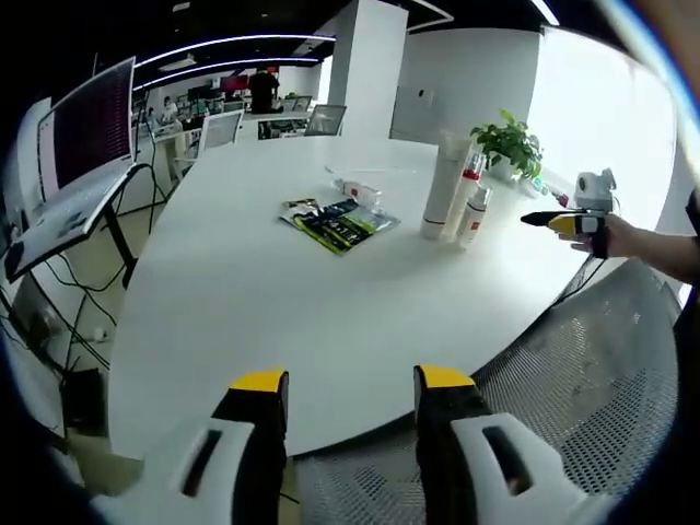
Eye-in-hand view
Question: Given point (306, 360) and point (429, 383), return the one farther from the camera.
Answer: Point (306, 360).

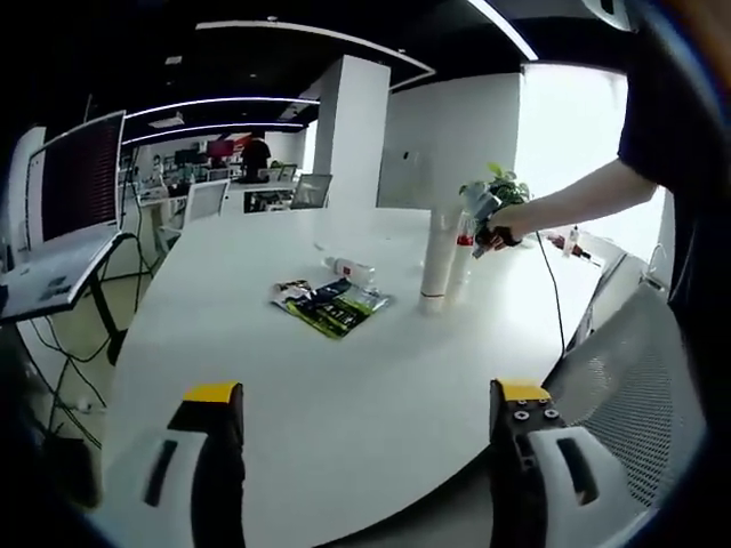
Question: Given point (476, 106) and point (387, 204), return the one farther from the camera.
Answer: Point (387, 204).

